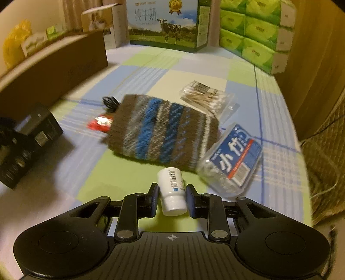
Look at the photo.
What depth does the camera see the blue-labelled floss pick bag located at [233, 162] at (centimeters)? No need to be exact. 16
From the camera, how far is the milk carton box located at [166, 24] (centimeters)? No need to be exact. 40
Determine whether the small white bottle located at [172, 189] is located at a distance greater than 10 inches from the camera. no
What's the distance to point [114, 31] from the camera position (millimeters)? 442
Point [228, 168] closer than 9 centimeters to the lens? no
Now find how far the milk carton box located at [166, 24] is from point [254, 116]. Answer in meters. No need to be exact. 0.40
